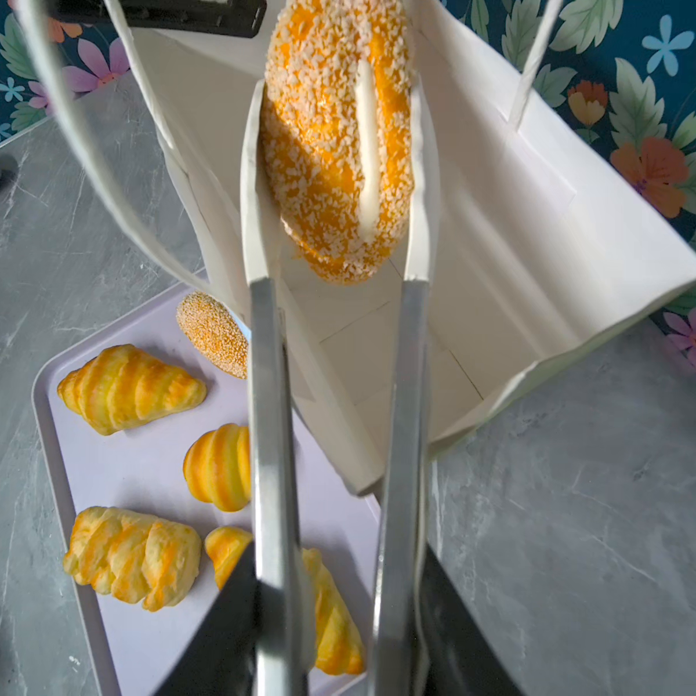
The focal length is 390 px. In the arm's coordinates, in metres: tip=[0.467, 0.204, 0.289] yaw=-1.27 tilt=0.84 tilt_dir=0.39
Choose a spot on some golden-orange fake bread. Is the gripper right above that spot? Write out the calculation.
Golden-orange fake bread: pixel (336, 134)
Where the gripper would land: (329, 558)
Offset right in the image ≈ 0.004 m
Offset up in the image ≈ 0.117 m
Image right, in the arm's axes = (cos(yaw), sin(yaw)) = (cos(-1.27), sin(-1.27)) = (0.296, -0.955)
Image up, in the arm's axes = (-sin(yaw), cos(yaw)) = (0.955, 0.296)
Move = offset right * image right + offset up * image up = 0.004 * (0.296, -0.955) + 0.117 * (0.955, 0.296) = (0.113, 0.031) m
Goal = tip + move = (0.467, 0.204) + (0.113, 0.031) = (0.580, 0.235) m
Distance to move = sqrt(0.113^2 + 0.031^2) = 0.117 m
Lined up (within 0.02 m)? 0.117 >= 0.02, so no
